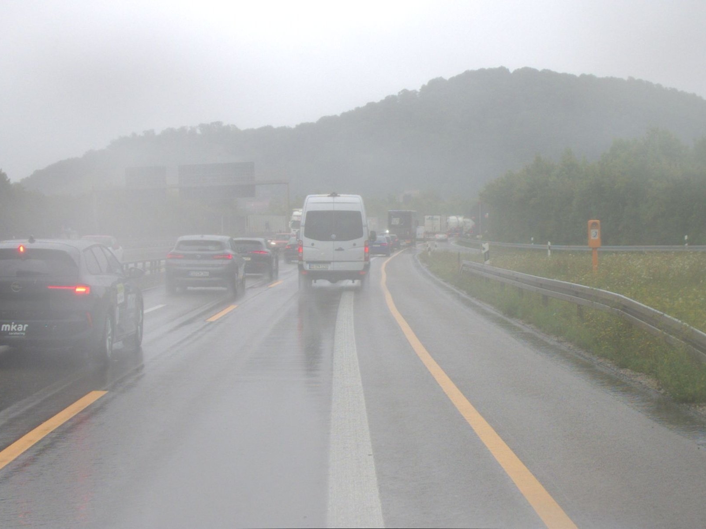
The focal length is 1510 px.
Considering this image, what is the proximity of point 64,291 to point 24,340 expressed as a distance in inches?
26.2

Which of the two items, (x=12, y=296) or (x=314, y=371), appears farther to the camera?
(x=314, y=371)

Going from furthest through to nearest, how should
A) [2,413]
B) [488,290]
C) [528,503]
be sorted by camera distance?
[488,290]
[2,413]
[528,503]

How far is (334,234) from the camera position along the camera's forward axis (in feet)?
132

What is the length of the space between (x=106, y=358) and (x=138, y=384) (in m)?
0.45

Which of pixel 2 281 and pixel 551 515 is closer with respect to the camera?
pixel 551 515

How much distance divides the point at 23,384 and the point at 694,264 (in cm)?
3136

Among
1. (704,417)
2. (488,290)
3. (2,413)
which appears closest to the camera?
(704,417)

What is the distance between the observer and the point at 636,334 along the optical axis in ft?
62.1

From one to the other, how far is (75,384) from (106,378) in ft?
1.10

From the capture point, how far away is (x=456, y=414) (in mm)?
12933

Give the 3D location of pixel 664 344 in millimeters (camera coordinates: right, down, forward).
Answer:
(3524, 893, 17070)

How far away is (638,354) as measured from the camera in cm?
1835

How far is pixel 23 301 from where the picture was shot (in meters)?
16.1

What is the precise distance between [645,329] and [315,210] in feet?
69.9

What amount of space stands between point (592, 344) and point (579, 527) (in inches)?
535

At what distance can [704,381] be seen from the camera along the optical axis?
48.2ft

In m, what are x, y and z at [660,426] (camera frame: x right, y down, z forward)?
(2.43, 1.28, 11.95)

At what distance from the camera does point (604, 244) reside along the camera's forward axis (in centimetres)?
4596

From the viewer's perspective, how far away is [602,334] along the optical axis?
21.0 meters

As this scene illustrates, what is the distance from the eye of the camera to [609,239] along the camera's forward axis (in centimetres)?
4586

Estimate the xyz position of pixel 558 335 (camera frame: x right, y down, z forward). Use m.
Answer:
(3.26, 1.12, 23.96)

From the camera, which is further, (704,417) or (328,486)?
(704,417)
